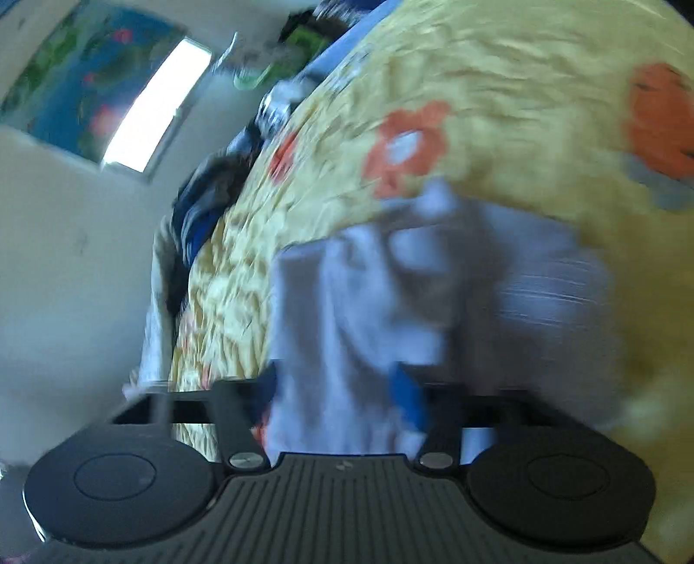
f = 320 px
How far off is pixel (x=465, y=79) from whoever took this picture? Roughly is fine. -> 20 centimetres.
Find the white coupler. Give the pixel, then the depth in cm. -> Not in view.
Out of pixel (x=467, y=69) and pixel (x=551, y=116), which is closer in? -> Pixel (x=551, y=116).
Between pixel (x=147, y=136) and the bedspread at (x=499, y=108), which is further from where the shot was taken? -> Pixel (x=147, y=136).
